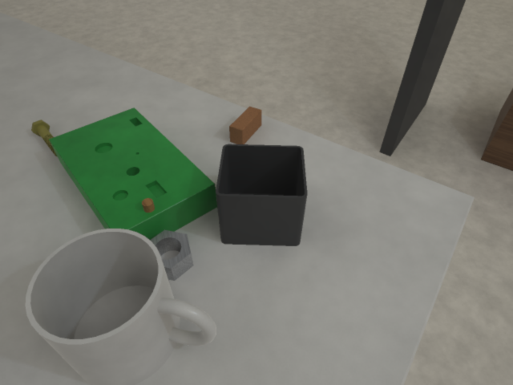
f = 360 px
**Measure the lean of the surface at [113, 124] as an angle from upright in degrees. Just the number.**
90

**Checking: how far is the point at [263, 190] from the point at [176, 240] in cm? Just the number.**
11.3

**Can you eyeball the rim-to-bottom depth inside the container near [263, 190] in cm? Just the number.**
6.6

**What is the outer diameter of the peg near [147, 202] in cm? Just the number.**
1.0

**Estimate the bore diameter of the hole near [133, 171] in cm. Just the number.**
1.4

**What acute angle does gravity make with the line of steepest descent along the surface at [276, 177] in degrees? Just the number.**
0

